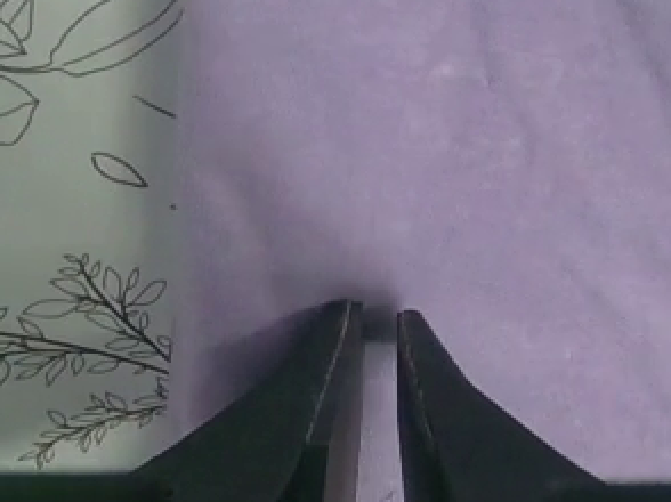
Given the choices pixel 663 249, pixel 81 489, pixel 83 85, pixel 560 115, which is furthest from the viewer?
pixel 663 249

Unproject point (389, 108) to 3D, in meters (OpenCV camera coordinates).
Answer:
(0.008, -0.021, 0.132)

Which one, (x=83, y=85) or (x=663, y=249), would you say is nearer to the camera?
(x=83, y=85)

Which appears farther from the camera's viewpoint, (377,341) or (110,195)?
(377,341)

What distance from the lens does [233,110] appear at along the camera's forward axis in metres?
0.124

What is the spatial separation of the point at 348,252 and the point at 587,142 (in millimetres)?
44

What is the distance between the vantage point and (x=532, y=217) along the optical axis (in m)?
0.153

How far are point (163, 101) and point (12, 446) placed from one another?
0.197ft

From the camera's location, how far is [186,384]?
0.486ft

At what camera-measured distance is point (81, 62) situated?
0.377 ft

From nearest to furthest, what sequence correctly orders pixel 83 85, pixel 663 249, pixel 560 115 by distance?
pixel 83 85 < pixel 560 115 < pixel 663 249

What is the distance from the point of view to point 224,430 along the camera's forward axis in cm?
9.2

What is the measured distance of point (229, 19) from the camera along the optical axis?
0.117 m

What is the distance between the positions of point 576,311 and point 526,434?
8.5 centimetres

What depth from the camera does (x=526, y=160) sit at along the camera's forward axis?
0.146 metres

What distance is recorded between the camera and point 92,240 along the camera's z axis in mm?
129

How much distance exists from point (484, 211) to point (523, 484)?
0.079 metres

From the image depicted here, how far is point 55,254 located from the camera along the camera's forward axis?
0.128 m

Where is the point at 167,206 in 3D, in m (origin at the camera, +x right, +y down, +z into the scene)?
(-0.024, -0.007, 0.130)

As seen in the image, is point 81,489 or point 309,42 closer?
point 81,489

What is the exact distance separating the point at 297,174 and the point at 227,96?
16 mm

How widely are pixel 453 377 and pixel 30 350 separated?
64 mm

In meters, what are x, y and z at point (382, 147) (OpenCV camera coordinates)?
(0.007, -0.016, 0.135)
